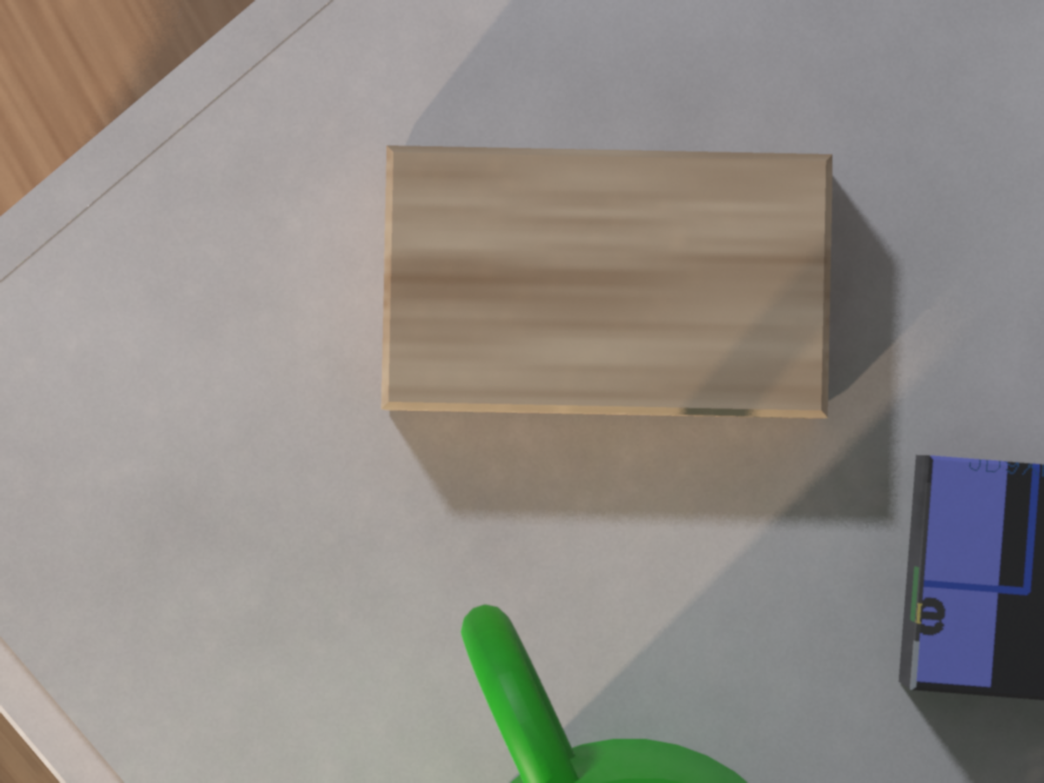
**Question:** What's the distance from my viewpoint to the block at <606, 282>? (Unit: cm) Roughly is fine. Digits only.
**Answer:** 88

**Question:** Please compute the straight-line distance between the block at <606, 282> and point <431, 292>. (Unit: cm) Roughly is fine. Digits only.
**Answer:** 4

**Question:** is point <204, 122> closer than 220 cm to the camera
True or false?
**Answer:** True

**Question:** I'd like the distance from the camera to point <431, 292>. (Unit: cm) Roughly is fine. Digits only.
**Answer:** 88

**Question:** In three-dimensional space, how far apart are point <68, 448> and point <953, 16>? (Unit: cm) Roughly is fine. Digits only.
**Answer:** 21

**Question:** Roughly how far is point <204, 122> from point <576, 46> in the actual scene? (Unit: cm) Roughly is fine. Digits only.
**Answer:** 8

**Question:** In this picture, how far from the camera is point <344, 709>? (Unit: cm) Roughly is fine. Digits only.
**Answer:** 91

**Question:** Let me know whether point <121, 191> is farther from the camera than 200 cm. True or false?
**Answer:** False

